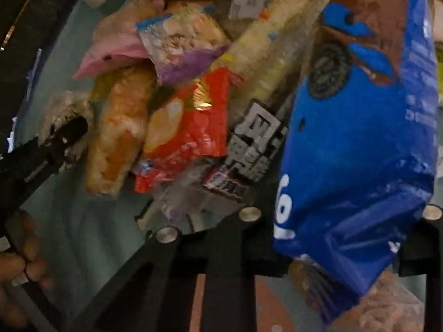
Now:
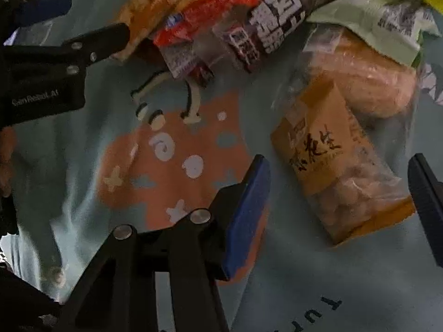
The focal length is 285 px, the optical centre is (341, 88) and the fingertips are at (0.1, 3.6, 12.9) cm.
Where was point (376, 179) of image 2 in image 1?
[398, 307]
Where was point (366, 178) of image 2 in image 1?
[388, 307]
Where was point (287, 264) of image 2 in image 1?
out of view
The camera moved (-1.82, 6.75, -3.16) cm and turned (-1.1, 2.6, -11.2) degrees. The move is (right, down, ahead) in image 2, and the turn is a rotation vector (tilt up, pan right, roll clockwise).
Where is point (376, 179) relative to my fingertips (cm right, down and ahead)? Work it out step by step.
Same point in image 1: (398, 307)
Lens distortion: too large to triangulate
Depth ≈ 14.6 cm
Right of the camera ≈ 1.9 cm
Down from the camera ≈ 4.9 cm
From the fingertips = (right, down, depth) - fingertips = (1.9, 4.9, 14.6) - (0.1, 3.6, 12.9) = (1.8, 1.3, 1.7) cm
Between the fingers? maybe
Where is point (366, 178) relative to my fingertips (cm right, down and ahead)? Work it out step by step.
Same point in image 1: (388, 307)
Lens distortion: too large to triangulate
Depth ≈ 14.5 cm
Right of the camera ≈ 1.4 cm
Down from the camera ≈ 4.8 cm
From the fingertips = (right, down, depth) - fingertips = (1.4, 4.8, 14.5) - (0.1, 3.6, 12.9) = (1.3, 1.2, 1.6) cm
Between the fingers? maybe
